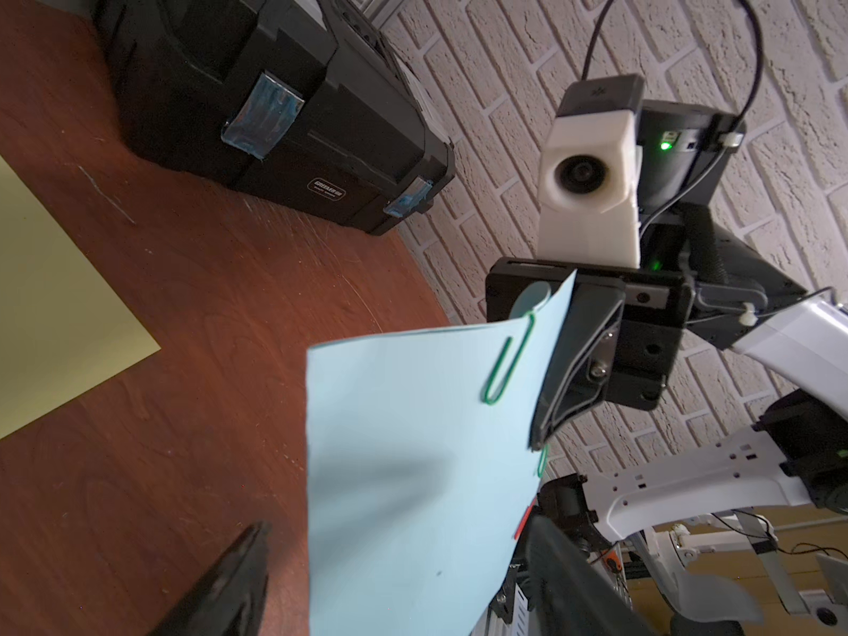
how much to nudge the hand left or right for the sheet located at (17, 328)
Answer: Left 232 mm.
Along the direction of approach, how far does the sheet located at (17, 328) lie ahead of the tips?
Answer: 130 mm.
